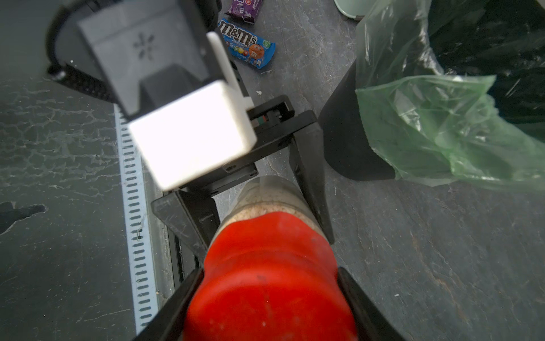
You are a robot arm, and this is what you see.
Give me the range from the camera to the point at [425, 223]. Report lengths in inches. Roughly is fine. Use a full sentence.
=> The estimated depth of the point at [425, 223] from the camera is 14 inches.
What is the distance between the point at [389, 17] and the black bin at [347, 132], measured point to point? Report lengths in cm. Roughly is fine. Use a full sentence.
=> The segment joining the point at [389, 17] and the black bin at [347, 132] has a length of 12 centimeters.
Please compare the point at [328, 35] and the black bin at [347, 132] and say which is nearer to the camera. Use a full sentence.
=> Comparing the point at [328, 35] and the black bin at [347, 132], the smaller distance from the camera belongs to the black bin at [347, 132].
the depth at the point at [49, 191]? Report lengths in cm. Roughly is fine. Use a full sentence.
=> The point at [49, 191] is at a depth of 33 centimeters.
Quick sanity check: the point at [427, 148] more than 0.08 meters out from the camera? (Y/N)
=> Y.
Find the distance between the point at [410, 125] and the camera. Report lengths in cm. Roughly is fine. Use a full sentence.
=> The point at [410, 125] appears at a camera distance of 15 centimeters.
